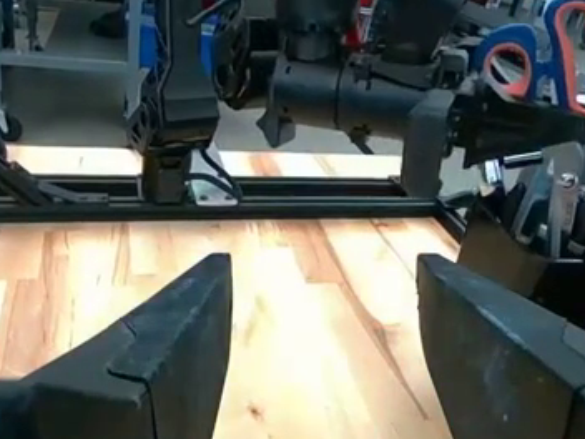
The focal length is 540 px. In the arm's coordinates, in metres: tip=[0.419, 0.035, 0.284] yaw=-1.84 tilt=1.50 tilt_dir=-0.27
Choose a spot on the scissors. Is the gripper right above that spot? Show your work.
Scissors: at (550, 75)
Where the gripper would land: below the picture
Offset right in the picture ~ 0.168 m
Offset up in the picture ~ 0.244 m
Picture right, in the arm's axes = (cos(yaw), sin(yaw)) = (cos(-1.84), sin(-1.84)) = (-0.266, -0.964)
Picture up, in the arm's axes = (-sin(yaw), cos(yaw)) = (0.964, -0.266)
Move = offset right * picture right + offset up * picture up = 0.168 * (-0.266, -0.964) + 0.244 * (0.964, -0.266) = (0.191, -0.227) m
Goal = tip + move = (0.419, 0.035) + (0.191, -0.227) = (0.610, -0.192) m
Length of the move = sqrt(0.191**2 + (-0.227)**2) = 0.297 m
Lined up (within 0.02 m)? 0.297 >= 0.02, so no
